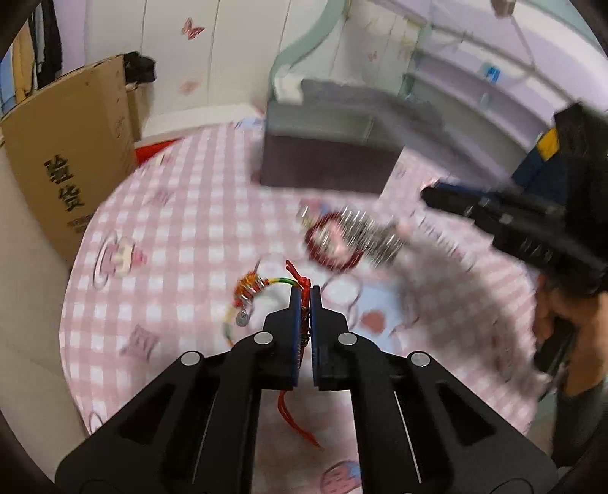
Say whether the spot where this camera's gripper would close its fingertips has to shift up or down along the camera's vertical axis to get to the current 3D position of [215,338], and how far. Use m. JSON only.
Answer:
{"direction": "down", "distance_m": 0.031}

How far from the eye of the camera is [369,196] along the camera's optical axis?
0.864ft

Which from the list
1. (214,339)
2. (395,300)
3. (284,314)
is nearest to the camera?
(284,314)

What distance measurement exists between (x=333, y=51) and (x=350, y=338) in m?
1.642

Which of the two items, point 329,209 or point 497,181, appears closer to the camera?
point 329,209

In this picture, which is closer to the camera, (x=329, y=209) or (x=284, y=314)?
(x=284, y=314)

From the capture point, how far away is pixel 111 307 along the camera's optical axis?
0.120m

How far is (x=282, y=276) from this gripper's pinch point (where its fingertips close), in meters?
0.046

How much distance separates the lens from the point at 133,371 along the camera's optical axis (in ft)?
0.322

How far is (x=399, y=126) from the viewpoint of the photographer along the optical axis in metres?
1.071

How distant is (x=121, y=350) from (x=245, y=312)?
0.309 ft

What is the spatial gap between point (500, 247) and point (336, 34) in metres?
1.604

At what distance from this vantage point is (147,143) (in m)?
0.848

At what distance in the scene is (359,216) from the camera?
0.772 feet

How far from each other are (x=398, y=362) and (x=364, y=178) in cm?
20.5

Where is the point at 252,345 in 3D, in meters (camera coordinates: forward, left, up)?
(0.074, 0.019, -0.039)

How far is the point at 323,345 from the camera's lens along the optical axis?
76 millimetres

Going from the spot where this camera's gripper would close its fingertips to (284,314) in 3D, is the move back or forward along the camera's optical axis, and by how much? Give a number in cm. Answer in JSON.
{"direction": "back", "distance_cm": 3.6}

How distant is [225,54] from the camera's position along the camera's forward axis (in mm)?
950

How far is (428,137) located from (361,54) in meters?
0.789

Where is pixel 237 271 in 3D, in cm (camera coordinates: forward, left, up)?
(16.8, 5.1, -2.7)

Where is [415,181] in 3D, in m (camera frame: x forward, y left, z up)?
(0.320, -0.163, 0.079)

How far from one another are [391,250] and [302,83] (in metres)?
1.251

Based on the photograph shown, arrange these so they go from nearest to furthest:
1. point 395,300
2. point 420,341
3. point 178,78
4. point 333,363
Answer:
point 333,363
point 420,341
point 395,300
point 178,78

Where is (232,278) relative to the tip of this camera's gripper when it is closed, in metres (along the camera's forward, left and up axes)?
(0.032, 0.053, 0.002)

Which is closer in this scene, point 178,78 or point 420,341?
point 420,341

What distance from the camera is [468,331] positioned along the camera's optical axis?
0.163 meters
